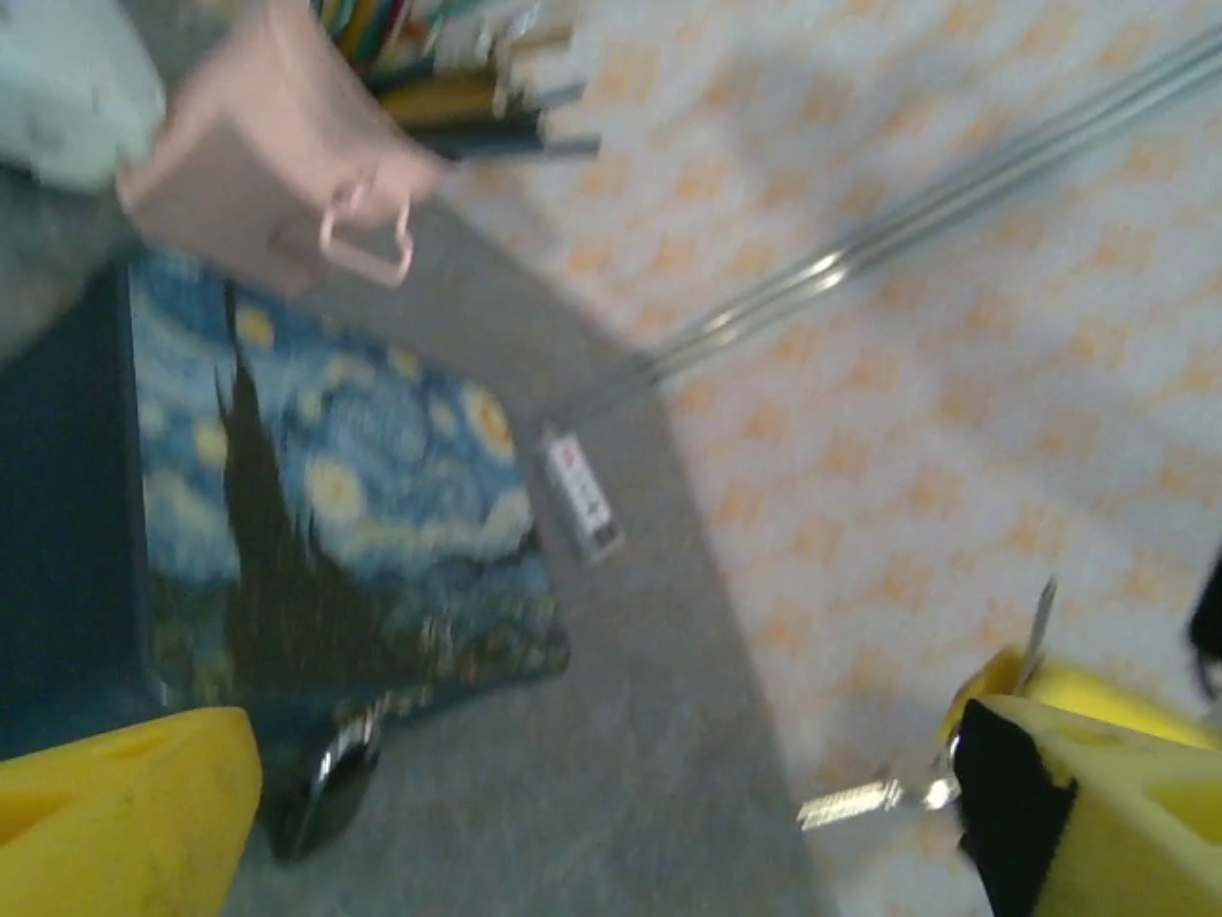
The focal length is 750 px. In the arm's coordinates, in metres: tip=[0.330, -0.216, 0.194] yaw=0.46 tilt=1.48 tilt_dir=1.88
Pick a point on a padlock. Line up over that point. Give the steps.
Padlock: pixel (325, 786)
Spot straight below the gripper: below the picture
Gap right in the picture ~ 0.063 m
Gap up in the picture ~ 0.070 m
Picture right, in the arm's axes = (cos(yaw), sin(yaw)) = (cos(0.46), sin(0.46)) = (0.896, 0.444)
Picture up, in the arm's axes = (-sin(yaw), cos(yaw)) = (-0.444, 0.896)
Move = gap right * picture right + gap up * picture up = 0.063 * (0.896, 0.444) + 0.070 * (-0.444, 0.896) = (0.025, 0.091) m
Goal = tip + move = (0.330, -0.216) + (0.025, 0.091) = (0.355, -0.125) m
Distance to move = sqrt(0.025**2 + 0.091**2) = 0.094 m
Lined up to begin with (within 0.02 m)? 0.094 >= 0.02, so no
